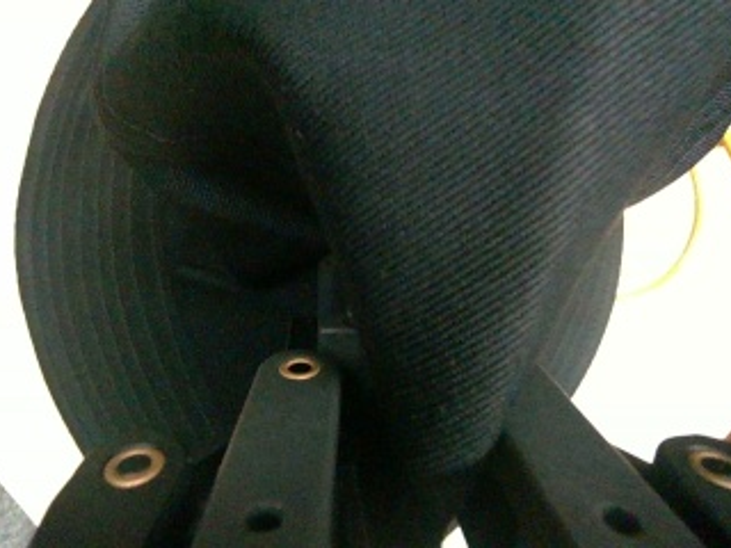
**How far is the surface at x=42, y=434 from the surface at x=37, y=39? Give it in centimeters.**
27.3 cm

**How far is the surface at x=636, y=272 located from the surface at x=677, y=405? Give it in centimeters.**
9.9 cm

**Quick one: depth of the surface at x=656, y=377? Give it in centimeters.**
37.4 cm

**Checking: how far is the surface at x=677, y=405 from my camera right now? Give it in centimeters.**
37.3 cm

